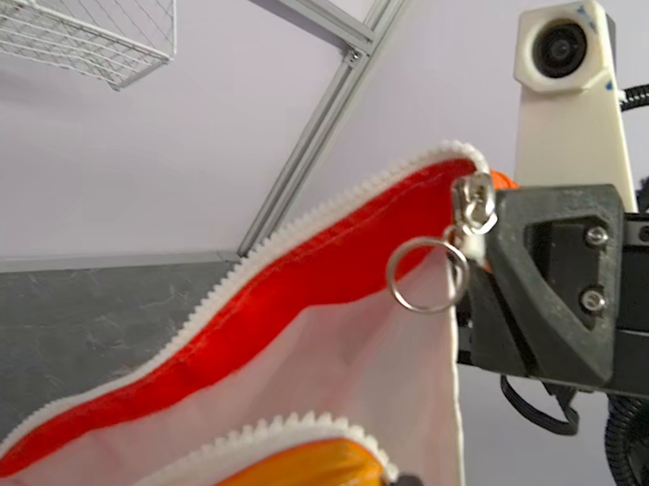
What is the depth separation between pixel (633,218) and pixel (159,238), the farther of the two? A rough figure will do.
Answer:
59 cm
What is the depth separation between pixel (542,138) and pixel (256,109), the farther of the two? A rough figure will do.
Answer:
55 cm
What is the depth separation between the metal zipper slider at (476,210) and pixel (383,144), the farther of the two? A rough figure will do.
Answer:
69 cm
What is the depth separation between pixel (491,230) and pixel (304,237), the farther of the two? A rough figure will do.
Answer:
4 cm
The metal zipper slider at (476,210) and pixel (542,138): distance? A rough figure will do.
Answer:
10 cm
